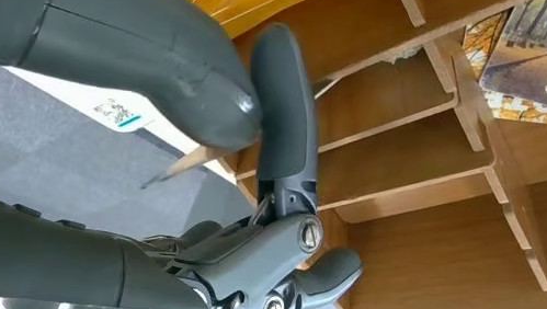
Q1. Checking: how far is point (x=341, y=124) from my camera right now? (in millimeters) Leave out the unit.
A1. 183

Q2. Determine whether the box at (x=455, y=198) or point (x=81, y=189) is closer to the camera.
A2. box at (x=455, y=198)

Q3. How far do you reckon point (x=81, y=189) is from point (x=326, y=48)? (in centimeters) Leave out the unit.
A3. 246.2

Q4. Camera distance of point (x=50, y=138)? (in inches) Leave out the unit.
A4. 79.6

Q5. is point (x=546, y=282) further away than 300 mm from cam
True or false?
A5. false

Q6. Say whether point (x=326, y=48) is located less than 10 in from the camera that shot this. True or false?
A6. true

